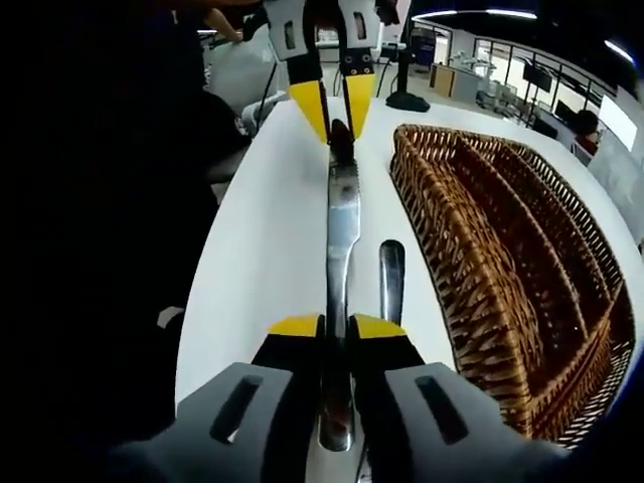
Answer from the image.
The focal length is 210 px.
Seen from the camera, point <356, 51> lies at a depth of 111 mm.
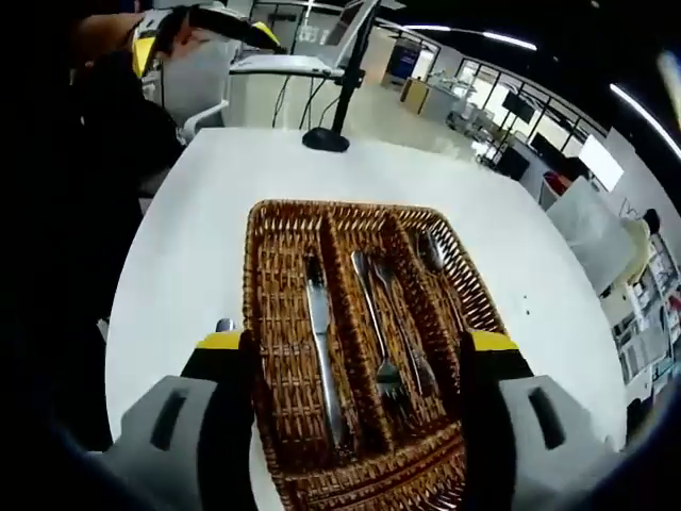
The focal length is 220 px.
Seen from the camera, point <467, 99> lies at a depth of 4006 mm.
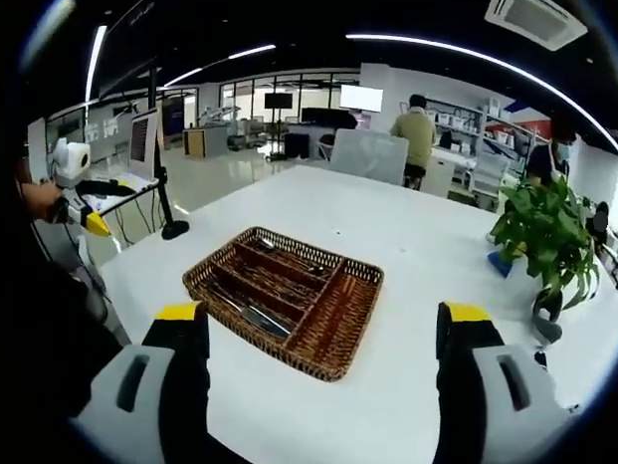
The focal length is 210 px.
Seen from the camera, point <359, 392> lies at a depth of 246 mm.
